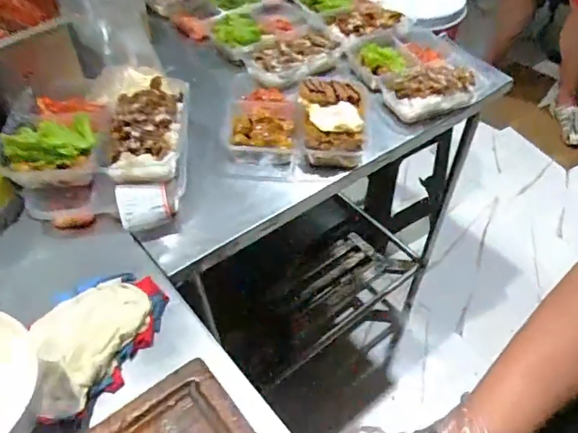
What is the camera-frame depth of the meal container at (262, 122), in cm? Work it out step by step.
Edges: (231, 123), (295, 123)
Physical size across the line of sight ≈ 9.7 cm
Size in pixels = 295 - 231 = 64 px
Focal length ≈ 470 px
Depth = focal length · physical size / size in pixels = 470 · 9.7 / 64 = 71.2 cm
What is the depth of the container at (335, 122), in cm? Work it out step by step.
Edges: (331, 77), (331, 167)
Physical size across the line of sight ≈ 13.7 cm
Size in pixels = 167 - 77 = 90 px
Depth = focal length · physical size / size in pixels = 470 · 13.7 / 90 = 71.5 cm
